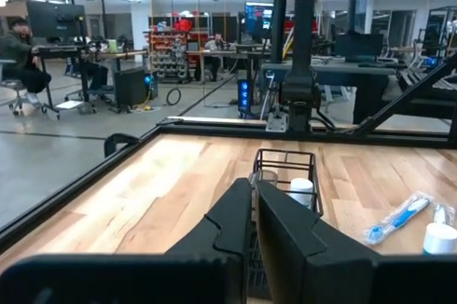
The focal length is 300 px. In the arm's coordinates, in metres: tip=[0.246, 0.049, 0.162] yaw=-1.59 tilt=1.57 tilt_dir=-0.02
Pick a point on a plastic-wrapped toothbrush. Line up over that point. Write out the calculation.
Plastic-wrapped toothbrush: pixel (395, 215)
Going straight down, the gripper lands: below the image
Error right in the image ~ 0.226 m
Error up in the image ~ 0.262 m
Image right, in the arm's axes = (cos(yaw), sin(yaw)) = (cos(-1.59), sin(-1.59)) = (-0.019, -1.000)
Image up, in the arm's axes = (-sin(yaw), cos(yaw)) = (1.000, -0.019)
Move = error right * image right + error up * image up = 0.226 * (-0.019, -1.000) + 0.262 * (1.000, -0.019) = (0.258, -0.231) m
Target = tip + move = (0.246, 0.049) + (0.258, -0.231) = (0.504, -0.182) m
Distance to move = sqrt(0.258**2 + (-0.231)**2) = 0.346 m
Already lined up (within 0.02 m)? 0.346 >= 0.02, so no
